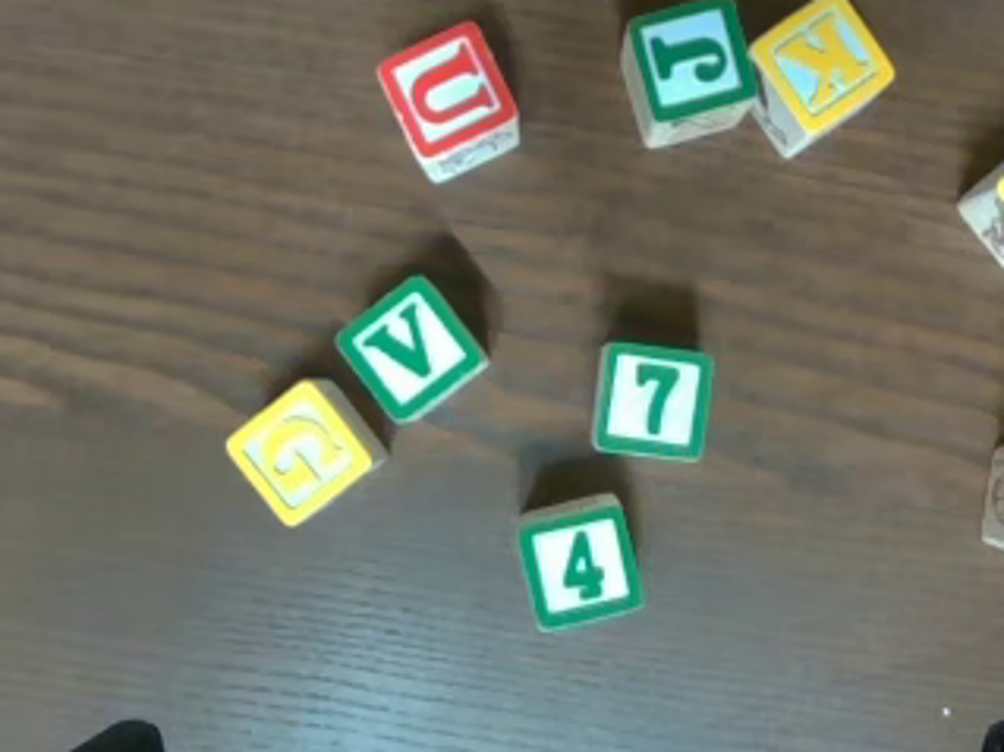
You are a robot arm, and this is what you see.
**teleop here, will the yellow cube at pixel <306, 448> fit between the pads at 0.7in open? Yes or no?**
no

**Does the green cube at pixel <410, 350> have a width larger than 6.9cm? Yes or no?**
no

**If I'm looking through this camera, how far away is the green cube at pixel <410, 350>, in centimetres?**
27.9cm, roughly.

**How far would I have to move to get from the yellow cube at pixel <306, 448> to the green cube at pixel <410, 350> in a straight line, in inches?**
Best guess: 1.5in.

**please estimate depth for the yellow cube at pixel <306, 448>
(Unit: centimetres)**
Somewhere near 28.0cm.

